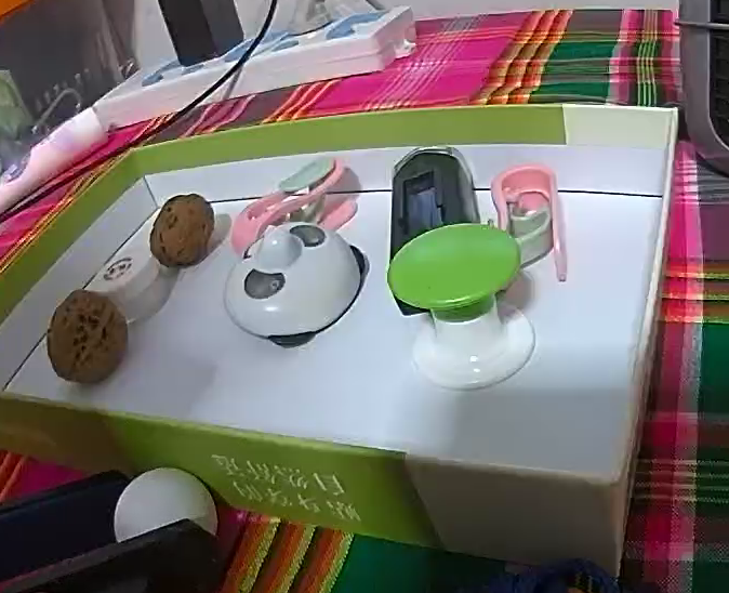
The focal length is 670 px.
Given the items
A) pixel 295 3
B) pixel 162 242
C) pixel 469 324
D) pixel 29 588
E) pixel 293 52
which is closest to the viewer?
pixel 29 588

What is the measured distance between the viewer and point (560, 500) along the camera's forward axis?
0.104m

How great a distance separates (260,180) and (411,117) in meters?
0.077

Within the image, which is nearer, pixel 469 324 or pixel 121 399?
pixel 469 324

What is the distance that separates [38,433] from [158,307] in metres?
0.075

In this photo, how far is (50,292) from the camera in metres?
0.265

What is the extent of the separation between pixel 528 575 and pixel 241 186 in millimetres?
224

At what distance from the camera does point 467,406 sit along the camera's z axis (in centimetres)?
16.4

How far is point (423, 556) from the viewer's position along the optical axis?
134 mm

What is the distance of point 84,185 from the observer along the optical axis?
0.412 meters

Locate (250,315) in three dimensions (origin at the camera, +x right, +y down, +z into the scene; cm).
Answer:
(-3.5, 0.5, 20.1)

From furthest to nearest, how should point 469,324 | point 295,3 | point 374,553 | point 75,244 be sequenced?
point 295,3, point 75,244, point 469,324, point 374,553

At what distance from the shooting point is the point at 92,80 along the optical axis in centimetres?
61.7

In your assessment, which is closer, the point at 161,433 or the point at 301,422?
the point at 161,433

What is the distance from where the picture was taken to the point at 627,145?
0.206 m

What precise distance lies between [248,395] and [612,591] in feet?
0.399

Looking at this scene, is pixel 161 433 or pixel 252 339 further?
pixel 252 339

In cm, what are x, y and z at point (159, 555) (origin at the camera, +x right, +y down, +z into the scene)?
(-4.6, 5.1, 12.9)

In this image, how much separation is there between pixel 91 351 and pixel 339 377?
0.090m

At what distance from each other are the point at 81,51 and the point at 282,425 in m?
0.574

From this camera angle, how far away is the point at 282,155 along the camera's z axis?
0.270m

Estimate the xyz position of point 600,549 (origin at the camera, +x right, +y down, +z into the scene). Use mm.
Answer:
(43, 46, 111)

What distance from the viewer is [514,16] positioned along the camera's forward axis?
0.453 meters
